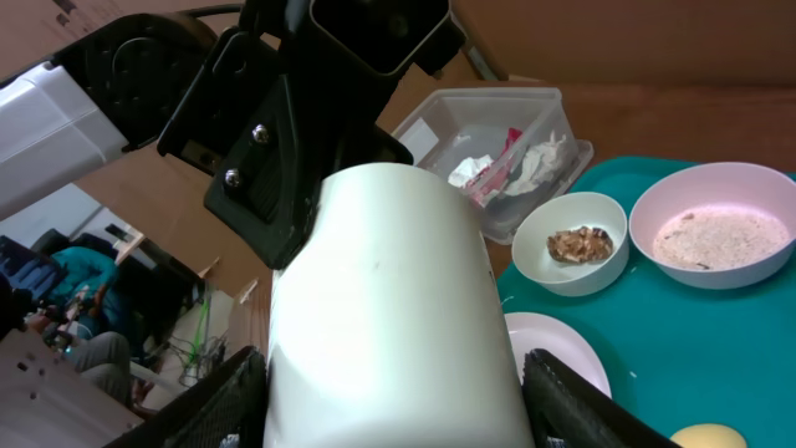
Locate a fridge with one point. I can't find the fridge in this picture.
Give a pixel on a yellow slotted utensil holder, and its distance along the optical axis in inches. This photo doesn't show any yellow slotted utensil holder.
Point to any cup, then give the depth in inches. (387, 286), 4 in
